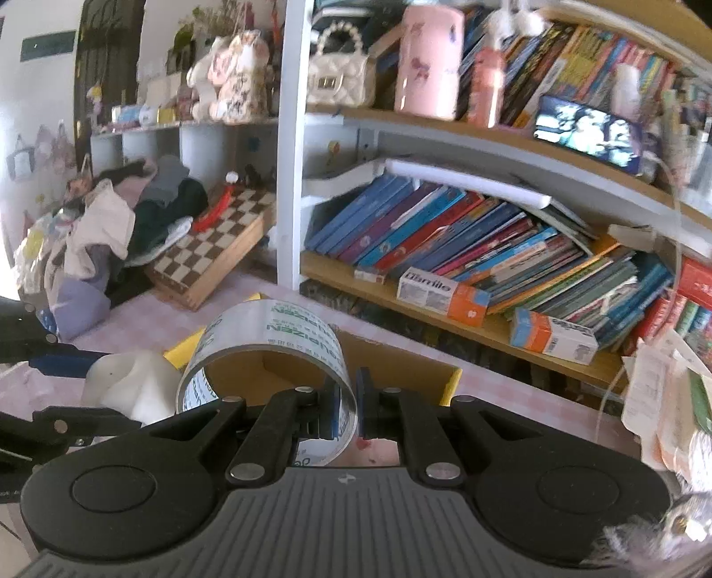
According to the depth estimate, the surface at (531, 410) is 386 millimeters from the camera.
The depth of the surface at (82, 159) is 1634 millimeters.
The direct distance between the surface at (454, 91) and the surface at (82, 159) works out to 2444 millimeters.
